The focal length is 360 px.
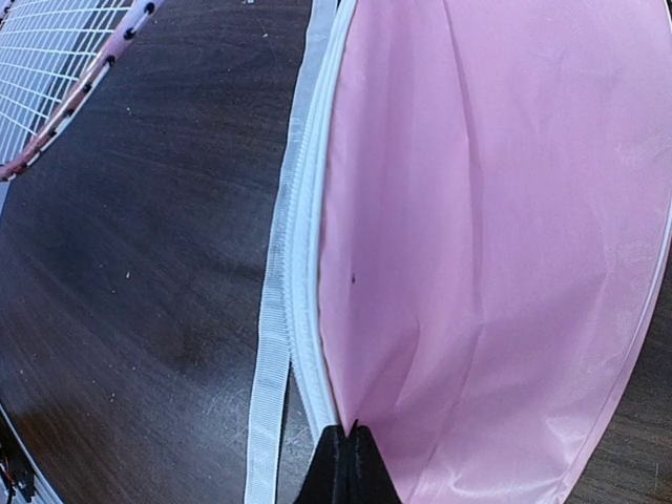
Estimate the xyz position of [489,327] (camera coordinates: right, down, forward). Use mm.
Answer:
(69, 36, 154)

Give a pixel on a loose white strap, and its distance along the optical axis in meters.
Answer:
(271,358), 0.182 meters

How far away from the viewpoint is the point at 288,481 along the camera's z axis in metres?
0.167

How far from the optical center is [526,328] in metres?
0.148

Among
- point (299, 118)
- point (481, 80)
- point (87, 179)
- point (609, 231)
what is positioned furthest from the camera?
point (87, 179)

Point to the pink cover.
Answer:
(494,210)

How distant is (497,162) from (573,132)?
4.7cm

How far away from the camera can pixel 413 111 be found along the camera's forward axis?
173mm

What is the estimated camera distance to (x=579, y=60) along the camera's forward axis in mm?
150

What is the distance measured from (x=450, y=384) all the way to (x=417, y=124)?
0.130 m

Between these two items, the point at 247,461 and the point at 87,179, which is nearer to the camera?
the point at 247,461

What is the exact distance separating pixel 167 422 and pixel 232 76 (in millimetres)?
243

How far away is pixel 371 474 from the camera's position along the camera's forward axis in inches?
2.61

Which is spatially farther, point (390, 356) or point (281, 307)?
point (281, 307)

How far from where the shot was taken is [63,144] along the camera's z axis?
11.77 inches

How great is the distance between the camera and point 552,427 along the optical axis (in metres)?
0.135

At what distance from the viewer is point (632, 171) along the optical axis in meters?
0.135

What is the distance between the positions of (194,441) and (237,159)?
0.591ft

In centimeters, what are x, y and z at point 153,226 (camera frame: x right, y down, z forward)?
(-13.1, -1.6, 22.5)
